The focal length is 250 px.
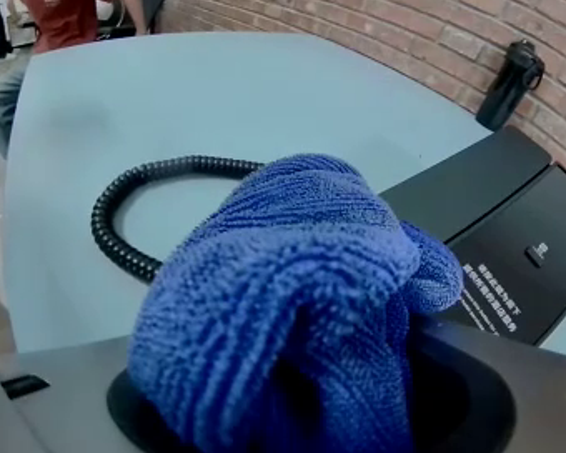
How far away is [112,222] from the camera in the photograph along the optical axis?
15.0 cm

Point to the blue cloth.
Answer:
(280,310)

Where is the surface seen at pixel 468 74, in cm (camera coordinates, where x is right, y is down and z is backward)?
(45.2, -36.1, -44.3)

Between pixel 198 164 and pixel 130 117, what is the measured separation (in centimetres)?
11.9

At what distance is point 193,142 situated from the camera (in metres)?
0.218

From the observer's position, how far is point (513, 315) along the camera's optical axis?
9.4cm

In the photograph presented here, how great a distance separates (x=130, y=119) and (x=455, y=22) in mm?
706

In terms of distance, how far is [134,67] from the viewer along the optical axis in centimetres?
30.7

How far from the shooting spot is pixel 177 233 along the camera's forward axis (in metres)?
0.158

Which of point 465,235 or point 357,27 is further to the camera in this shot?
point 357,27

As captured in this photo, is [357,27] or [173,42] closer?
[173,42]

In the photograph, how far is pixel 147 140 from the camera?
0.208m

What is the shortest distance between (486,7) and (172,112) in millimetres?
693

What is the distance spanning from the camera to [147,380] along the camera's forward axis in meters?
0.061

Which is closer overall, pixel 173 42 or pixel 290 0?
pixel 173 42

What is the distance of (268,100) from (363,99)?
176 millimetres

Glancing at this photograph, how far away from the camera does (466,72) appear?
0.443 m

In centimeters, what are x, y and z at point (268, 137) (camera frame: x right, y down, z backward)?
(-1.6, -8.9, -24.3)
